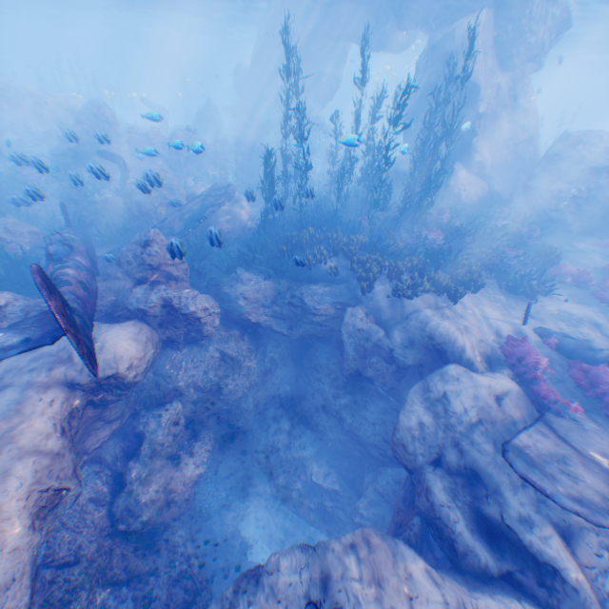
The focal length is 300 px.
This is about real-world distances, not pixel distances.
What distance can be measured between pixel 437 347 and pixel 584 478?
169 inches

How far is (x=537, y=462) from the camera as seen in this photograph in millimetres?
5594

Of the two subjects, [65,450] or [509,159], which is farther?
[509,159]

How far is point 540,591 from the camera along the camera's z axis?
537 centimetres

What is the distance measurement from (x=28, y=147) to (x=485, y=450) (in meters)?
33.3

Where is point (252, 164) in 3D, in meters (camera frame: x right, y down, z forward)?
(-3.96, -10.72, 23.27)

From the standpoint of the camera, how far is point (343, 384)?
37.5ft

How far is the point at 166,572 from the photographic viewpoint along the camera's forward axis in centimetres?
754

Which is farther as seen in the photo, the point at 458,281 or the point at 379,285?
the point at 458,281

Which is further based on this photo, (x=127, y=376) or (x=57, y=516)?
(x=127, y=376)

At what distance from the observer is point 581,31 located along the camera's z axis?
91.1ft

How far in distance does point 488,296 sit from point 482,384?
18.5 ft

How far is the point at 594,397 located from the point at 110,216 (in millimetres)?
20092

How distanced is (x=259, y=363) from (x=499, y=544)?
26.8 ft

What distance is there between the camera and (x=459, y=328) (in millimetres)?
9219

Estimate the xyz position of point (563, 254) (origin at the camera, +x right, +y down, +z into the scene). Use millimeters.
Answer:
(12906, -2487, 15156)

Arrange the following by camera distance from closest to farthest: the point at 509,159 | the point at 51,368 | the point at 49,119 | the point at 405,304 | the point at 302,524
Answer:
the point at 51,368 < the point at 405,304 < the point at 302,524 < the point at 509,159 < the point at 49,119

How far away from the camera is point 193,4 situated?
101 feet

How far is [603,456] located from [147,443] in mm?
10510

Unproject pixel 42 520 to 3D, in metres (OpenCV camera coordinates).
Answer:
(-4.27, 3.51, 4.96)

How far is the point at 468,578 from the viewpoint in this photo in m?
5.84

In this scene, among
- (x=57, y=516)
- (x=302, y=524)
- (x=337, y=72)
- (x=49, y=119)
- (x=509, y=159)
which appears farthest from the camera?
(x=337, y=72)

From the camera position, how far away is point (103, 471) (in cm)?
774
